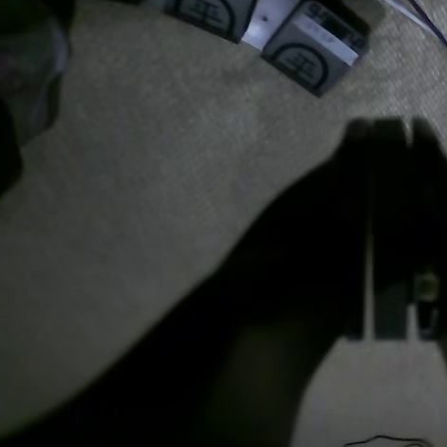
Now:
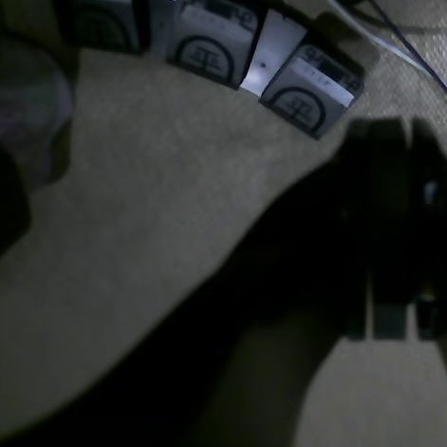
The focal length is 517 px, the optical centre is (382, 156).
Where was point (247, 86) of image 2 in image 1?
[248, 40]
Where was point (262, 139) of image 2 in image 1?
[263, 93]
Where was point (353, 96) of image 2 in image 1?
[357, 54]
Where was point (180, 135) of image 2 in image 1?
[179, 86]
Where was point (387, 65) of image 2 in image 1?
[393, 23]
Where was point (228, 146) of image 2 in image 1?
[227, 100]
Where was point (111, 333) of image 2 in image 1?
[112, 275]
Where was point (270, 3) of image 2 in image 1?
out of view
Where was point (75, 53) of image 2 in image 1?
out of view
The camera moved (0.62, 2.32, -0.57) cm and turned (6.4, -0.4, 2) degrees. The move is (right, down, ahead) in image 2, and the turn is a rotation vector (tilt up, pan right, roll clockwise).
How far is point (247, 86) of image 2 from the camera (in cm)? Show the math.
In image 1: (248, 40)
Lens distortion: small
Without the rotation = (248, 40) rotated by (-6.4, 0.4, -2) degrees = (251, 104)
Disparity in y = 104 − 86 = 18 px
Pixels from centre = 104 − 156 = -52 px
Depth = (focal length × move down − pixels from centre × move ahead) ÷ disparity = (517 × 2.32 − (-52) × (-0.57)) ÷ 18 = (1199.44 − 29.64) ÷ 18 = 1169.8 ÷ 18 = 65.0 cm
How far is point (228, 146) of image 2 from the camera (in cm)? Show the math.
In image 1: (227, 100)
Lens distortion: small
Without the rotation = (227, 100) rotated by (-6.4, 0.4, -2) degrees = (231, 163)
Disparity in y = 163 − 146 = 17 px
Pixels from centre = 163 − 156 = 7 px
Depth = (focal length × move down − pixels from centre × move ahead) ÷ disparity = (517 × 2.32 − 7 × (-0.57)) ÷ 17 = (1199.44 − (-3.99)) ÷ 17 = 1203.43 ÷ 17 = 70.8 cm
